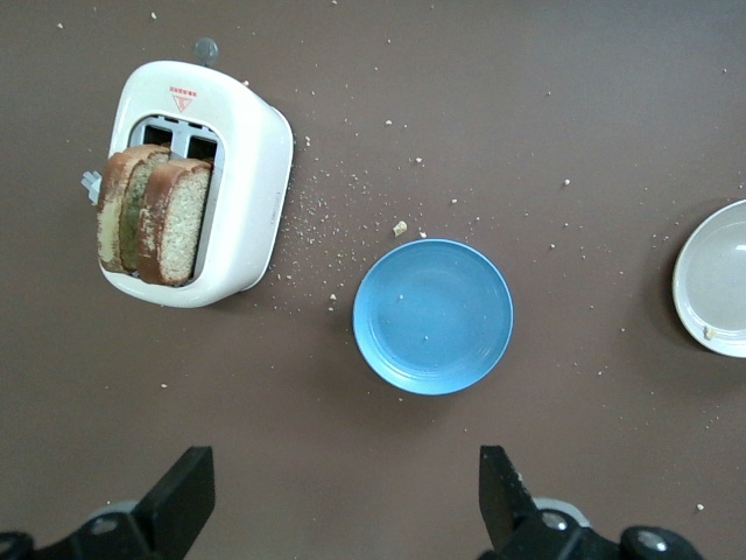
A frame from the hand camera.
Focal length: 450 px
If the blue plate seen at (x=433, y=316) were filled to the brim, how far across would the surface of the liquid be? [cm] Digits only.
18.5
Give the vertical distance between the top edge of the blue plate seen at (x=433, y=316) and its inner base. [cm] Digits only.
1.9
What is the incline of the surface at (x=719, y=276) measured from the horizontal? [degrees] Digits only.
1
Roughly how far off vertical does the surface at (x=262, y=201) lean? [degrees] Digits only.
1
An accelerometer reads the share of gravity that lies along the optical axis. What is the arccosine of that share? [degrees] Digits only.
9
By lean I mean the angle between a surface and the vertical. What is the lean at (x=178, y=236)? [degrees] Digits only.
3
